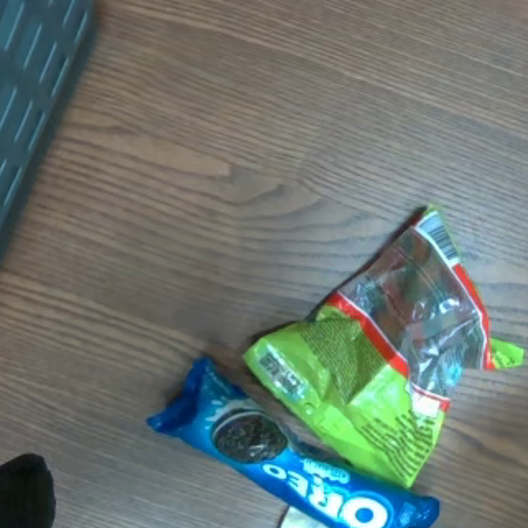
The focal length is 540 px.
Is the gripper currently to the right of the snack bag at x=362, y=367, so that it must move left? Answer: no
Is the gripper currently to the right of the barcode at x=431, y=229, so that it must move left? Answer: no
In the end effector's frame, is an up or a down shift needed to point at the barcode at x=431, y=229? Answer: down
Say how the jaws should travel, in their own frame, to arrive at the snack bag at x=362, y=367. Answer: 0.024 m right, 0.121 m down and 0.221 m forward
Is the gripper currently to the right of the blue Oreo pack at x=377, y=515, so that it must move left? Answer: no
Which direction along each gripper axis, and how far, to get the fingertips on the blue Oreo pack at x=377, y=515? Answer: 0.033 m right, 0.204 m down and 0.175 m forward
